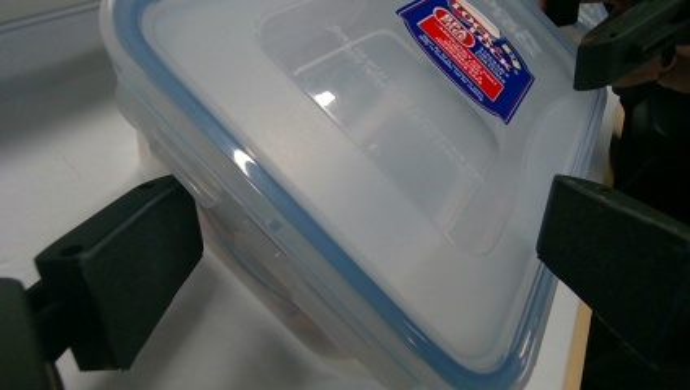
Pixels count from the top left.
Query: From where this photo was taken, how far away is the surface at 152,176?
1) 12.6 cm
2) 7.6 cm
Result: 1
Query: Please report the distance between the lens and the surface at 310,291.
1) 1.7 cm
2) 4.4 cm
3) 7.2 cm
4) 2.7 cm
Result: 3
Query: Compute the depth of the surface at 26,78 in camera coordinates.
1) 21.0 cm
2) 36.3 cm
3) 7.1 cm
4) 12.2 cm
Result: 4
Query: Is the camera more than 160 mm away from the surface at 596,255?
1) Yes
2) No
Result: 2
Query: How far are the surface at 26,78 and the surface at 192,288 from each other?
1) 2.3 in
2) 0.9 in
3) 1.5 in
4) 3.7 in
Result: 4
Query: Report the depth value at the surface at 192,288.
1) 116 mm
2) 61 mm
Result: 1
